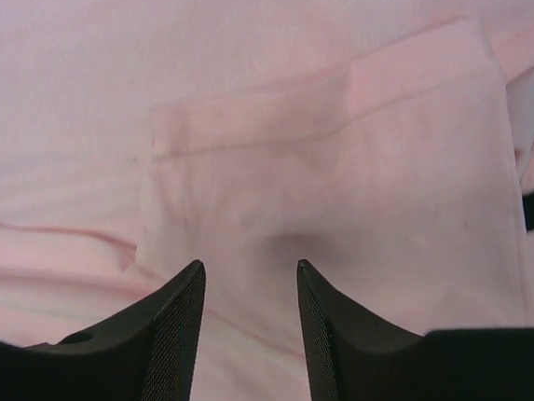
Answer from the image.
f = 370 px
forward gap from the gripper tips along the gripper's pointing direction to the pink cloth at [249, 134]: 6.8 cm
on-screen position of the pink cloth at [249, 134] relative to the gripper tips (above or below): above
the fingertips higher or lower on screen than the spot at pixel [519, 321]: higher
